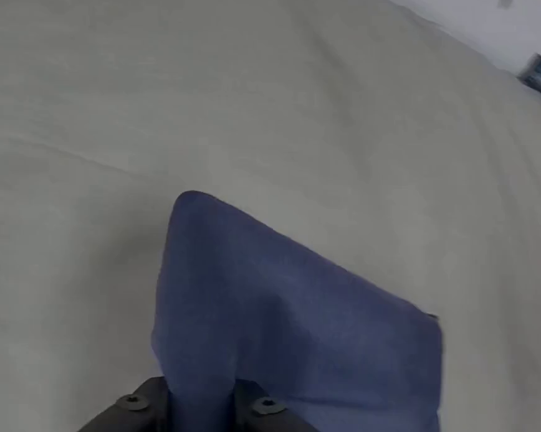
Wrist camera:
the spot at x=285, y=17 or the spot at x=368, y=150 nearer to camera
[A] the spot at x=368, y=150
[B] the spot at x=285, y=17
A

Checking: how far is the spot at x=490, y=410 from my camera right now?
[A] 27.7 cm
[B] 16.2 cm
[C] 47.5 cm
A

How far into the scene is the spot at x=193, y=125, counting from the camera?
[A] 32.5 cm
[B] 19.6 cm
A

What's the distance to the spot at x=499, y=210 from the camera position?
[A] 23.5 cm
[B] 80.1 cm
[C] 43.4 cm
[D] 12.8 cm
C

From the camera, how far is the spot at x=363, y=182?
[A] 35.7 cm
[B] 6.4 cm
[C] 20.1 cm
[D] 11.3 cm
A

